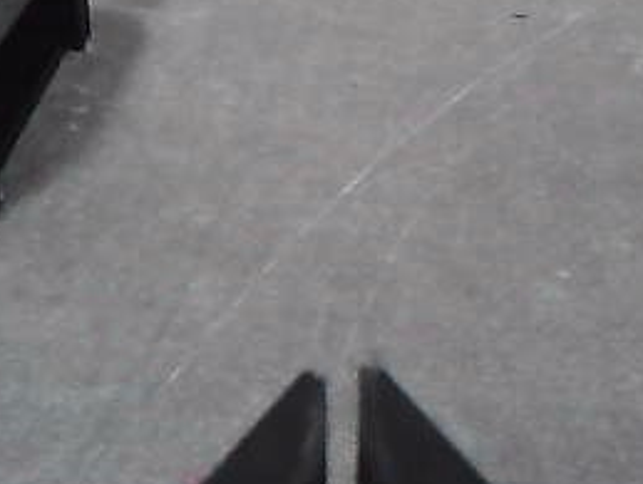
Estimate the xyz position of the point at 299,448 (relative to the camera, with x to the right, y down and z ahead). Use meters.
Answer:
(-0.002, 0.019, 0.104)

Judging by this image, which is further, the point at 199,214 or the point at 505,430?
the point at 199,214

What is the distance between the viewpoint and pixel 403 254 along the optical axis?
326 mm

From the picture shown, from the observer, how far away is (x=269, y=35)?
423mm

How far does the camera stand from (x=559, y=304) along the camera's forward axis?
312 millimetres

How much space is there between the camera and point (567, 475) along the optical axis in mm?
266

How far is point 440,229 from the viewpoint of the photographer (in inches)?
13.22

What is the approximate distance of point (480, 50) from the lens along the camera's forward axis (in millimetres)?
422

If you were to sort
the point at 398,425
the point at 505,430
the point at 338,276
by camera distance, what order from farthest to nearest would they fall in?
the point at 338,276 → the point at 505,430 → the point at 398,425

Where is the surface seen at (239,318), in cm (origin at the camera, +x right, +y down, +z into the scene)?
(-2.2, 2.0, 30.2)

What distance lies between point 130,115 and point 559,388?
0.172 m

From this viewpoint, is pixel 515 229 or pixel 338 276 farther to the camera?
pixel 515 229

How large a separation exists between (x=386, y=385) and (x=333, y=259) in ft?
0.673

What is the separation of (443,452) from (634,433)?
189 mm

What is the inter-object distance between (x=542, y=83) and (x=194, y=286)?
0.164 meters

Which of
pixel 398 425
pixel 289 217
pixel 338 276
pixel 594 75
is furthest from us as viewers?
pixel 594 75

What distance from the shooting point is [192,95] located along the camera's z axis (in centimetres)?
38.7

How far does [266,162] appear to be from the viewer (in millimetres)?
358

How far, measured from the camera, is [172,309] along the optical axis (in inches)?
11.94

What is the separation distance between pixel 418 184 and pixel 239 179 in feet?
0.185

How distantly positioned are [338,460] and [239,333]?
0.049 meters

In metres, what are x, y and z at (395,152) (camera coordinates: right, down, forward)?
(0.024, -0.029, 0.365)
